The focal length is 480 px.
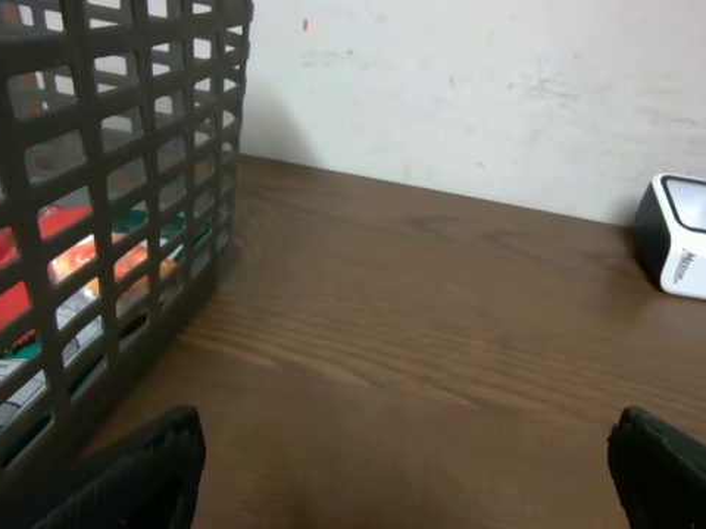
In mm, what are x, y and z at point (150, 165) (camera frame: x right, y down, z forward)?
(-95, -47, 238)

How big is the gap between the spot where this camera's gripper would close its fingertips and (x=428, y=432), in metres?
0.214

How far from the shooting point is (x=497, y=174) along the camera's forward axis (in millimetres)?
583

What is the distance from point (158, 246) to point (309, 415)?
0.132 metres

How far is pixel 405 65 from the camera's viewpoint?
1.789 feet

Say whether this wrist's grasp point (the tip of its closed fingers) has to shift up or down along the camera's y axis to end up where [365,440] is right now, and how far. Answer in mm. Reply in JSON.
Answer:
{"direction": "down", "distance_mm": 71}

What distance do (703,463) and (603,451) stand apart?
0.265 m

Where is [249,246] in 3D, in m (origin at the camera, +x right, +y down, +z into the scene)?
(-0.095, -0.017, 0.458)

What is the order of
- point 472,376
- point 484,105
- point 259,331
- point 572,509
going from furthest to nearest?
point 484,105, point 259,331, point 472,376, point 572,509

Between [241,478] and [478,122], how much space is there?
0.460 m

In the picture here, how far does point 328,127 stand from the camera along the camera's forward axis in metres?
0.604

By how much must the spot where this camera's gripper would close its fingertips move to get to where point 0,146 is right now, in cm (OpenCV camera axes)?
(-11.5, -7.0, 6.1)

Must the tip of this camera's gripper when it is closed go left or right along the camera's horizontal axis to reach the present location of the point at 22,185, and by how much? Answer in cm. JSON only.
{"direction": "left", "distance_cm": 11.7}

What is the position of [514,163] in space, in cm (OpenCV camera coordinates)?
(19.9, -12.4, 57.2)

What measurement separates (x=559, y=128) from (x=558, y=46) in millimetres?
90

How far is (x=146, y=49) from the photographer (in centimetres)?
21.5

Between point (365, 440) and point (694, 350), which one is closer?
point (365, 440)

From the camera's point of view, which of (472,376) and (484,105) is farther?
(484,105)

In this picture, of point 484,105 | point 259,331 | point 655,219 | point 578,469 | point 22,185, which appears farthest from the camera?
point 484,105

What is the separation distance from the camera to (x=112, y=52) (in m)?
0.195

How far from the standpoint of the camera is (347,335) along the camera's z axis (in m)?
0.362

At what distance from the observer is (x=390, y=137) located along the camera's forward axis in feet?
1.940

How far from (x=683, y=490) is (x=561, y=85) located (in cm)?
54.0

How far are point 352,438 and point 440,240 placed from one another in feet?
0.873

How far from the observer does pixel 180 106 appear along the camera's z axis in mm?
285

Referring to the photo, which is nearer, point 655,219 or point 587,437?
point 587,437

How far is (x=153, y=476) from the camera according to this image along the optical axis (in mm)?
82
